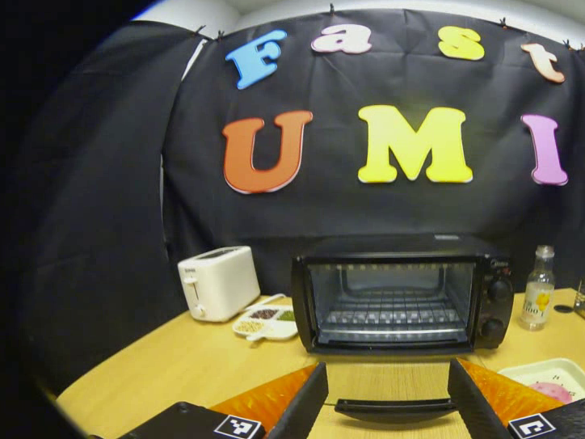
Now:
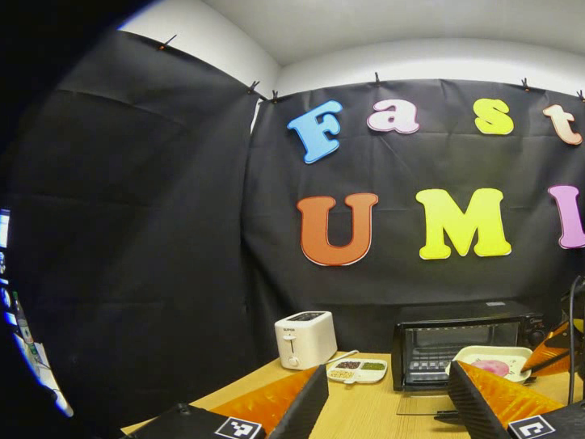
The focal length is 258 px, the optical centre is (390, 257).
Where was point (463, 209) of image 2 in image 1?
[415, 128]
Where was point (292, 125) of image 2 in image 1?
[230, 56]
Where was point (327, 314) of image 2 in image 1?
[244, 250]
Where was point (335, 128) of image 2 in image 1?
[275, 53]
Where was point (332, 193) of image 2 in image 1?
[261, 115]
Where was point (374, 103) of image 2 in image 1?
[323, 29]
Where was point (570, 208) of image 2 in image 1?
[546, 141]
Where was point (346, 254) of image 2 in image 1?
[272, 178]
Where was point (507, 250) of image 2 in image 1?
[466, 176]
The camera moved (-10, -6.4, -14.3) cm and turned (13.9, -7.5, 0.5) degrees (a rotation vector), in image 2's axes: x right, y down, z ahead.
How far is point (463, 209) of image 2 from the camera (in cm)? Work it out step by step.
In image 1: (415, 128)
Lens distortion: too large to triangulate
Depth ≈ 89.4 cm
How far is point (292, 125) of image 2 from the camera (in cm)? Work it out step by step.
In image 1: (230, 56)
Lens distortion: too large to triangulate
Depth ≈ 96.6 cm
